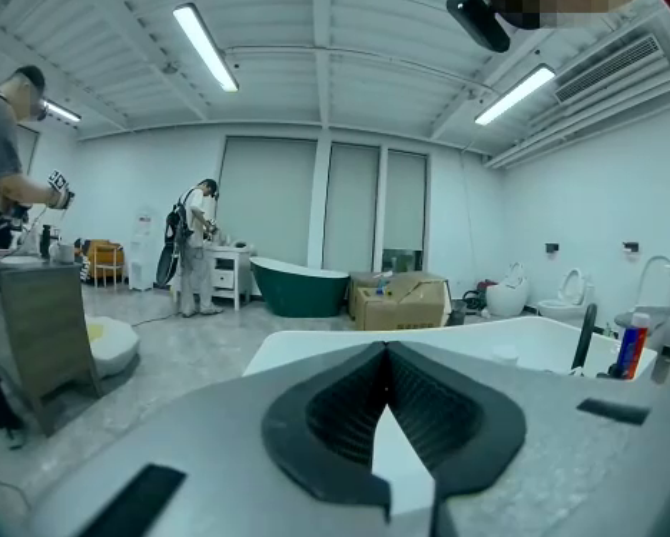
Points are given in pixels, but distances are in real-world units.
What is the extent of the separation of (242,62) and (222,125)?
164.7 centimetres

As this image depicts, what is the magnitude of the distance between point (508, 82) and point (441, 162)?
189.9cm

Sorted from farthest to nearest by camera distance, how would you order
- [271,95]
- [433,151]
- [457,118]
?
[433,151], [271,95], [457,118]

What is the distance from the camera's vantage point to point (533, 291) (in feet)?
9.06

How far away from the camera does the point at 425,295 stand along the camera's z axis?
6.311 feet

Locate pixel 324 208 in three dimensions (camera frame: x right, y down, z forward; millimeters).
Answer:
(-191, -965, 3431)

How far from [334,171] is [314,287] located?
2023 mm

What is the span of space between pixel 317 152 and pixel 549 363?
3860 mm

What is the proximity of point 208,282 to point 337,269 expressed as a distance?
1.92 m

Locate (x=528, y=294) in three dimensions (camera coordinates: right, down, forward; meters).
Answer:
(3.331, 0.575, 2.867)

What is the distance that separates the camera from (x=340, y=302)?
10.129 feet

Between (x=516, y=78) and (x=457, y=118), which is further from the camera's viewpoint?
(x=457, y=118)

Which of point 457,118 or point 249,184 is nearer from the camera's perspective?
point 457,118

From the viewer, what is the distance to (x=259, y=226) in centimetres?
360.9

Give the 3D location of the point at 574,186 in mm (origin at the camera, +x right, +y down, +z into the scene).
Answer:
(3427, -1095, 1794)

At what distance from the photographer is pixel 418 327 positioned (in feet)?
6.44

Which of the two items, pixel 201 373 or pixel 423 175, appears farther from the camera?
pixel 423 175

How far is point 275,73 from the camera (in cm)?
217.7

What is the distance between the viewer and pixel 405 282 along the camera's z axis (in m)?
2.15

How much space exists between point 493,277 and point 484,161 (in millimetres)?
2378

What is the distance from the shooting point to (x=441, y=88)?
1955mm

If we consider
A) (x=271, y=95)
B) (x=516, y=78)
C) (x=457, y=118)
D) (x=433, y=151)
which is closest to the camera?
(x=516, y=78)

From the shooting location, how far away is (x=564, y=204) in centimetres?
201.6
